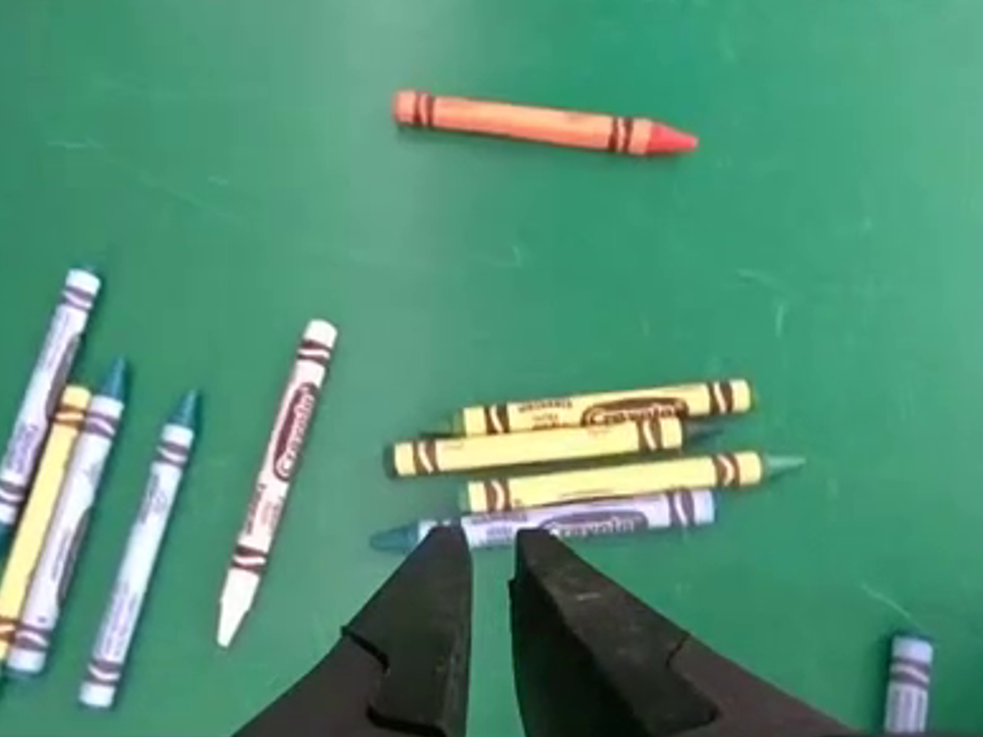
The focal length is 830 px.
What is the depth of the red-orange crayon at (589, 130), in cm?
25.4
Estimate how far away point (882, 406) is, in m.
0.22
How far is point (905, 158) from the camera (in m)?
0.24
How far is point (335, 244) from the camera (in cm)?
24.9
